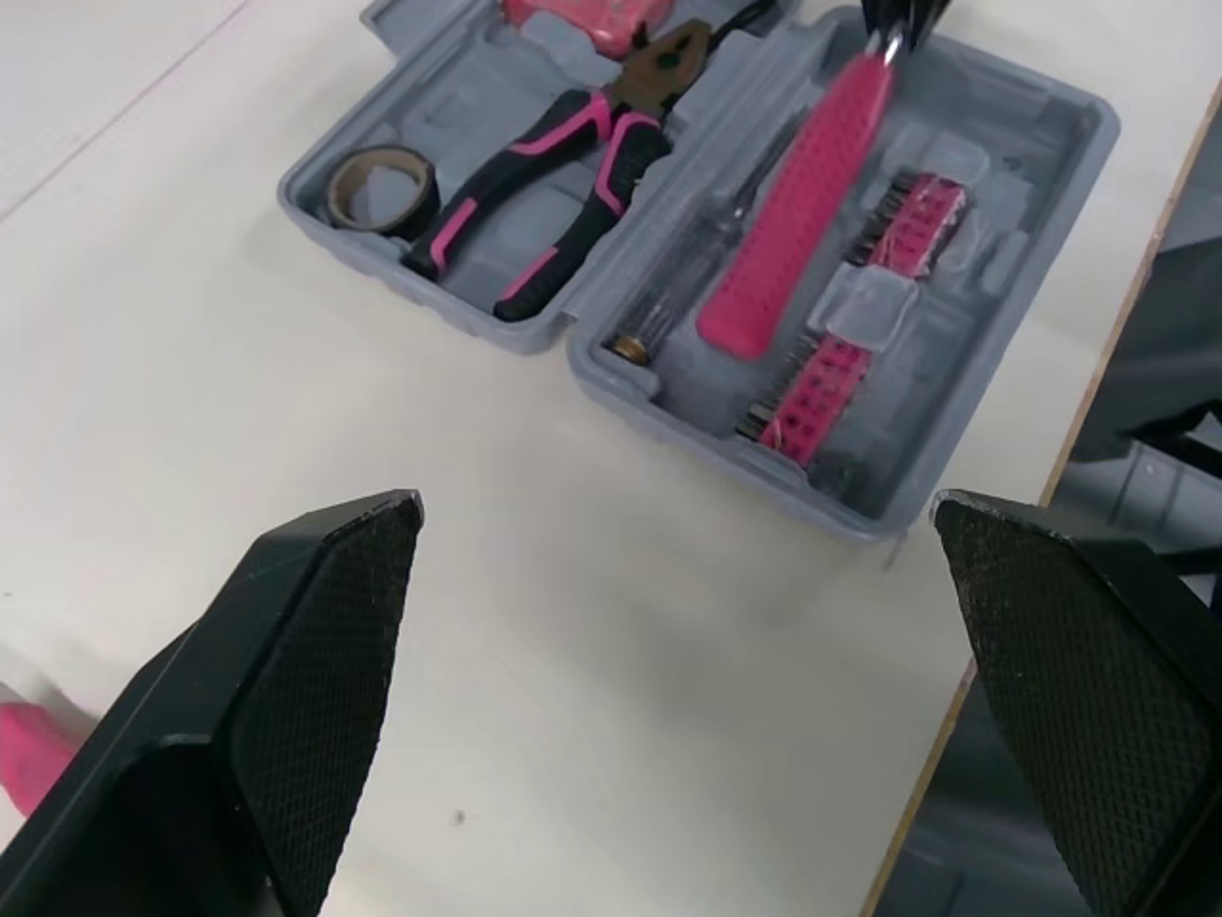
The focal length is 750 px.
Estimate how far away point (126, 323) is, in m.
0.275
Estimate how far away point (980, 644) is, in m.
0.092
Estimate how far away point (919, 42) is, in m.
0.276
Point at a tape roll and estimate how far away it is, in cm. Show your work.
Pixel: (350, 176)
Edges: (331, 178), (440, 201)
Apparent size = √((440 − 331)² + (201 − 178)²) = 111 px
Real size ≈ 4.4 cm
Distance = focal length × real size ÷ apparent size = 750 × 4.4 ÷ 111 = 29.7 cm
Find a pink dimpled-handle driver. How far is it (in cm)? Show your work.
Pixel: (739, 319)
Edges: (779, 175), (839, 205)
Apparent size = √((839 − 779)² + (205 − 175)²) = 67 px
Real size ≈ 2.3 cm
Distance = focal length × real size ÷ apparent size = 750 × 2.3 ÷ 67 = 25.7 cm
